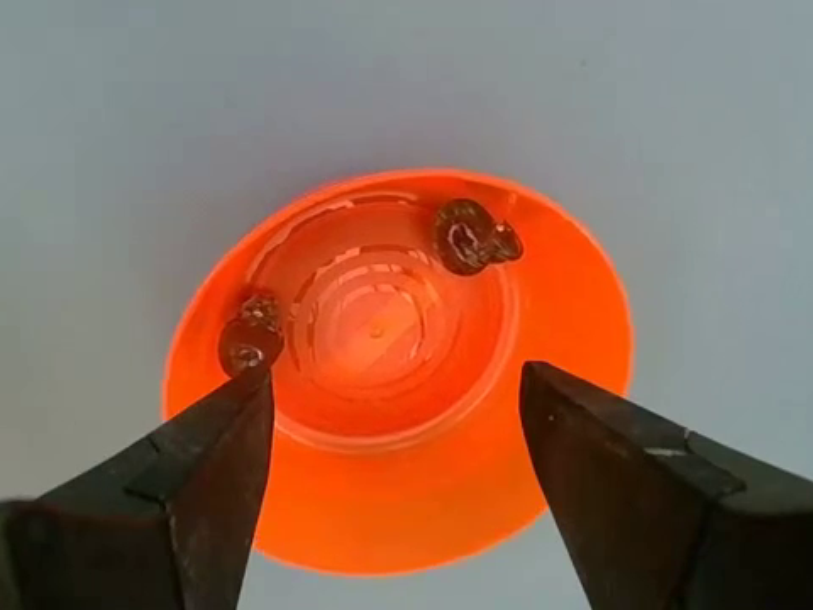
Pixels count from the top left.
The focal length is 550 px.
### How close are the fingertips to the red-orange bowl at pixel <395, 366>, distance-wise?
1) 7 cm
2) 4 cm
1

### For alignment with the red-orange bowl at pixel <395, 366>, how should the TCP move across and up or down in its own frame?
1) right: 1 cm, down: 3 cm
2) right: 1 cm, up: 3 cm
1

